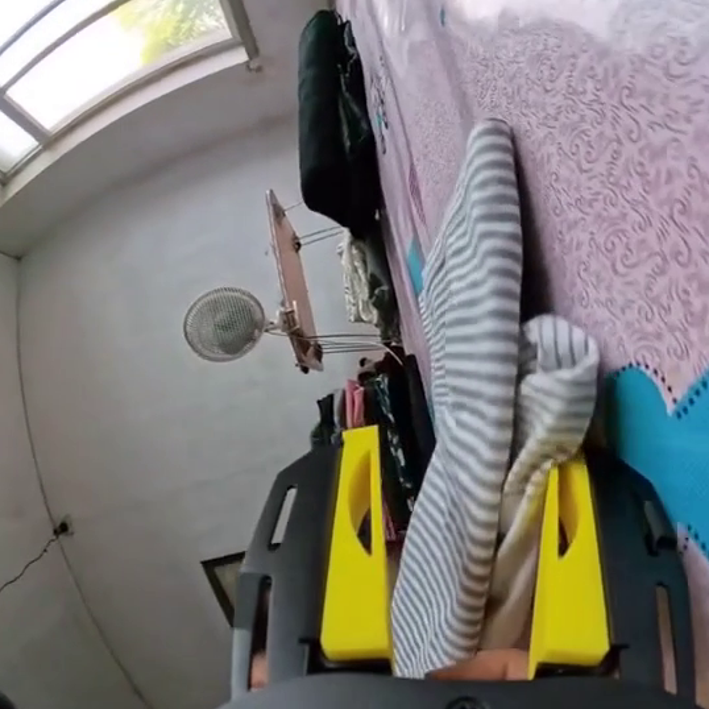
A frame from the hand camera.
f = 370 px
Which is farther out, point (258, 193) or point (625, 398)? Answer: point (258, 193)
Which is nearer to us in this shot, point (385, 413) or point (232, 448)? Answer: point (385, 413)
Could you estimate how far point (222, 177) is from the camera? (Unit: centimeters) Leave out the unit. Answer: 245
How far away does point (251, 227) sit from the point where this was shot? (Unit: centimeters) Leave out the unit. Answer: 241
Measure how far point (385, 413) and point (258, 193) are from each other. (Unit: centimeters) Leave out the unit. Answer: 209
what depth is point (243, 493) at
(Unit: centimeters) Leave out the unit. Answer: 224
